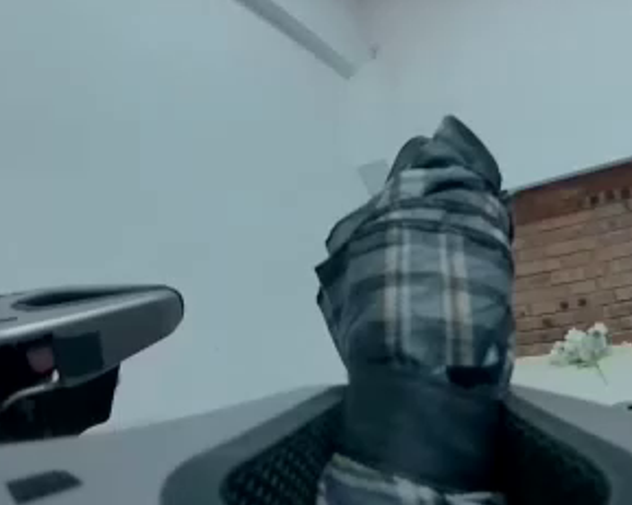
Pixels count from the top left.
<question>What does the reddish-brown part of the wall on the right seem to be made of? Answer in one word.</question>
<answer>Brick</answer>
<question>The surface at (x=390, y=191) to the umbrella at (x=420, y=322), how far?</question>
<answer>4 cm</answer>
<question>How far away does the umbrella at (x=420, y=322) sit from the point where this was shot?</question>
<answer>9 cm</answer>
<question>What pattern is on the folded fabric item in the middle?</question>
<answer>Plaid with pale stripes</answer>
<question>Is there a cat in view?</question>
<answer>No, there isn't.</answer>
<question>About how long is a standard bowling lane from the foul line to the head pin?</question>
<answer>A standard bowling lane is about 60 feet, or 18 metres, from the foul line to the head pin.</answer>
